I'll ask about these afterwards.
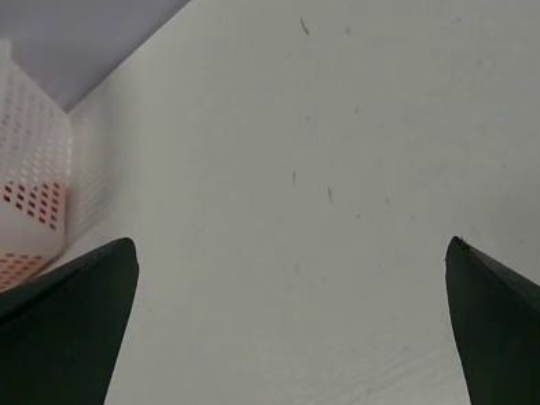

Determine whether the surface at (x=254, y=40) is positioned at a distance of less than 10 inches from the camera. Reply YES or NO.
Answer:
NO
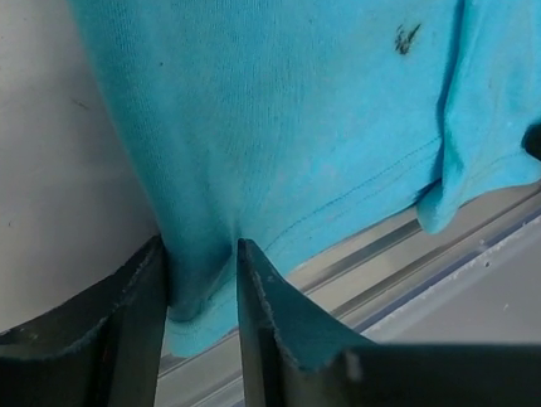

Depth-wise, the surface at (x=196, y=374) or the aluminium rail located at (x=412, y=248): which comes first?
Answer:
The surface at (x=196, y=374)
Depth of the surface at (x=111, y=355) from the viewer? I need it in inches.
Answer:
~3.0 inches
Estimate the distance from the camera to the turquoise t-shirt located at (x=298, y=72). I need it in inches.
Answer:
~5.7 inches
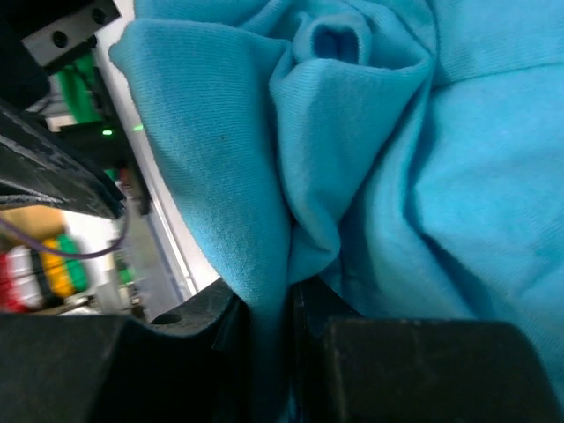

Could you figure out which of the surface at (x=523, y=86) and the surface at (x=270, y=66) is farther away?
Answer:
The surface at (x=270, y=66)
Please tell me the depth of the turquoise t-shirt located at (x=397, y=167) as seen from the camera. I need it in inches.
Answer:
~3.6 inches
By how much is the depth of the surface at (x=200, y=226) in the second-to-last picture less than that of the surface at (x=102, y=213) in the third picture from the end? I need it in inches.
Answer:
15.0 inches
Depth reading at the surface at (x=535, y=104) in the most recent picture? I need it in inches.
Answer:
~2.5 inches
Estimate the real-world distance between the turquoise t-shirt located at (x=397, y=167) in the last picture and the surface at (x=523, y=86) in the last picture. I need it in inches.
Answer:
~1.3 inches
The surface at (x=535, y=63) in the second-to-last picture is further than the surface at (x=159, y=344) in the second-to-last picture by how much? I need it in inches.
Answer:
~3.2 inches
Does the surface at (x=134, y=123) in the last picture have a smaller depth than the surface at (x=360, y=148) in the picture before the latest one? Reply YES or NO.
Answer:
NO
